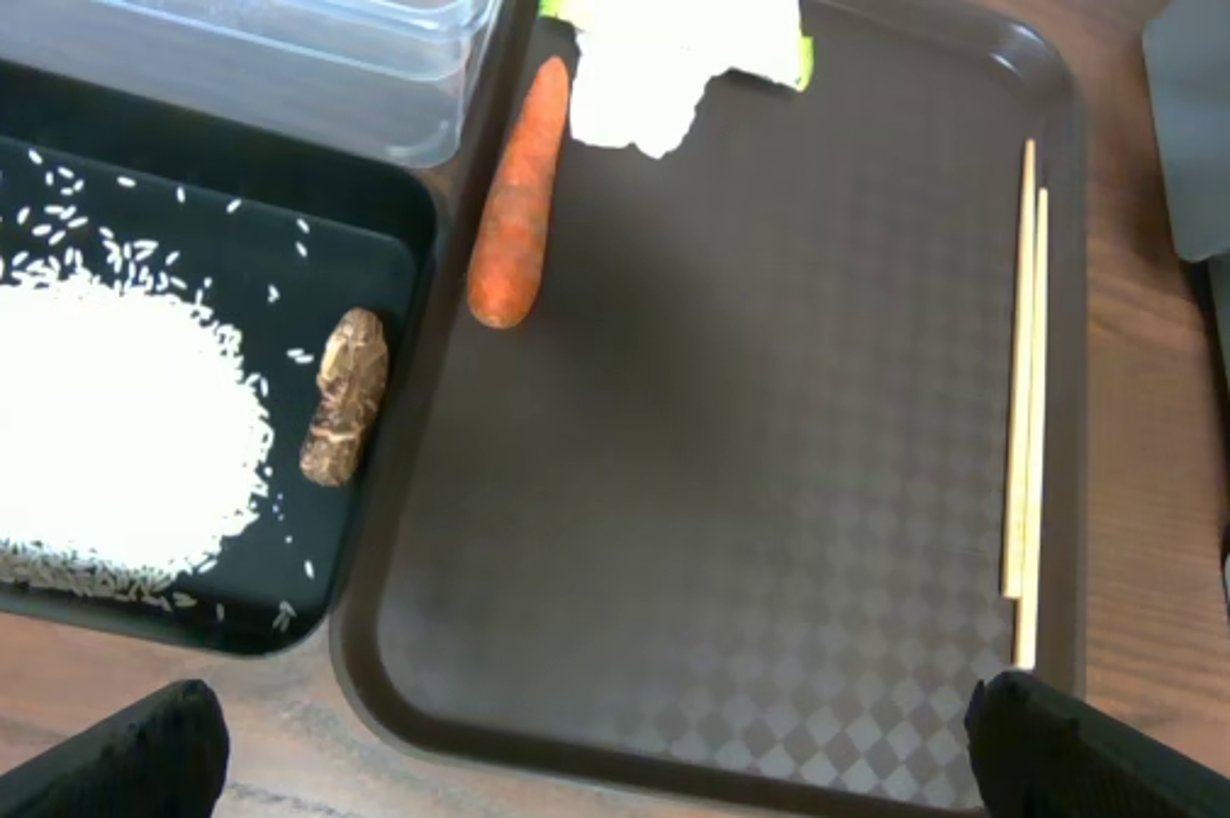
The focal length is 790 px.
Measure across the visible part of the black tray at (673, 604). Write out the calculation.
Actual size ~ 30.3 cm
Edges: (433, 338), (1083, 441)
Apparent size = sqrt((1083 - 433)**2 + (441 - 338)**2) = 658 px
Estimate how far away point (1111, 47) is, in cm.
44.6
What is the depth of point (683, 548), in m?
0.32
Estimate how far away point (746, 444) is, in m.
0.34
